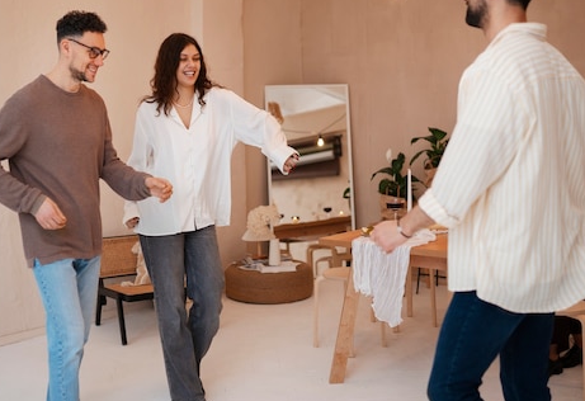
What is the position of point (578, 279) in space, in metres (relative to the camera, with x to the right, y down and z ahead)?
(0.78, 0.22, 2.14)

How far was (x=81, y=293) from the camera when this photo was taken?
320cm

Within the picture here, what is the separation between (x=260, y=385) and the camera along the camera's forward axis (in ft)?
13.4

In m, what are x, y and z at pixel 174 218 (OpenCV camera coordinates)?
(-0.54, 0.08, 3.47)

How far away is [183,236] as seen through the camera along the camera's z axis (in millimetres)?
3572

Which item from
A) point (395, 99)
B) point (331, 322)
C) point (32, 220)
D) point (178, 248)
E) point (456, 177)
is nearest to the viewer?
point (456, 177)

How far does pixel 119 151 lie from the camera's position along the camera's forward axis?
5662mm

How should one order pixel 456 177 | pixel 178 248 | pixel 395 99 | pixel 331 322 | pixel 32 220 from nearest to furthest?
pixel 456 177, pixel 32 220, pixel 178 248, pixel 331 322, pixel 395 99

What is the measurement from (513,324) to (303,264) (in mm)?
4072

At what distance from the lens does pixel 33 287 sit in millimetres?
5158

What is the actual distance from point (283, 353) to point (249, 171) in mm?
2634

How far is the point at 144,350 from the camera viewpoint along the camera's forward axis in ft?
15.7

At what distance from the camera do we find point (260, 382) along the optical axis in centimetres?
412

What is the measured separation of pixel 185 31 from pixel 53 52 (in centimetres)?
132

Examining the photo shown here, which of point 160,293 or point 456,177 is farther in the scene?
point 160,293

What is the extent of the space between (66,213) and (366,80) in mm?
4651

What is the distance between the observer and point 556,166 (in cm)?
206

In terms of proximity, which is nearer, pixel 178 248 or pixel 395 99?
pixel 178 248

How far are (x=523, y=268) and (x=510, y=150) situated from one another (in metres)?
0.31

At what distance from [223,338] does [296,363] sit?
73 centimetres

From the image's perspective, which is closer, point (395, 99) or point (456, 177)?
point (456, 177)

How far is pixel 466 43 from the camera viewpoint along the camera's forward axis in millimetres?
6608

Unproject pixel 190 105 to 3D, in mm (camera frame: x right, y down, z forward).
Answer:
(-487, -453, 3635)
